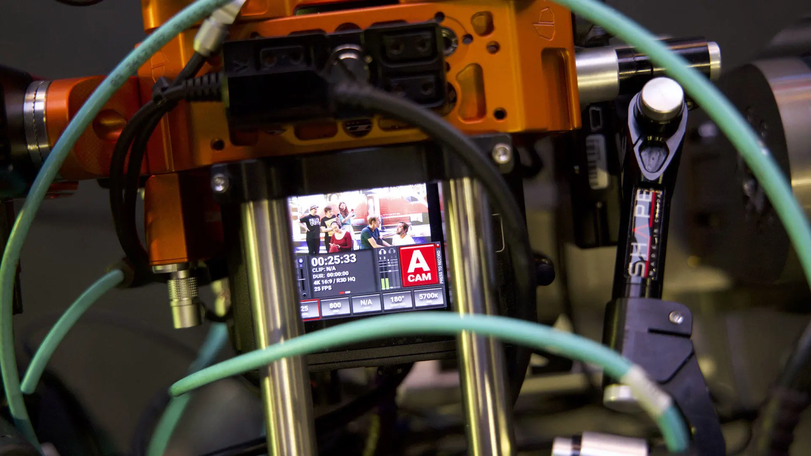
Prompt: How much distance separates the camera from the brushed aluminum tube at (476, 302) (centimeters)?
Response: The camera is 27.9 centimeters from the brushed aluminum tube at (476, 302).

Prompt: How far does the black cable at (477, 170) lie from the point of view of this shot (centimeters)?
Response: About 25.5 centimeters.

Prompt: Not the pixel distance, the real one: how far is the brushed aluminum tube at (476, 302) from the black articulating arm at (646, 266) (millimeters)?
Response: Straight line: 85 millimeters.

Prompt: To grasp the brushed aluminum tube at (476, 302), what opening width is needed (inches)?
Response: Probably around 0.6 inches.

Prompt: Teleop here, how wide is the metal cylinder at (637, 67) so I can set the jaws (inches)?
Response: Looks like 0.7 inches.

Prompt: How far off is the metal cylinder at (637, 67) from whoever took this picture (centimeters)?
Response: Its depth is about 32.1 centimeters.

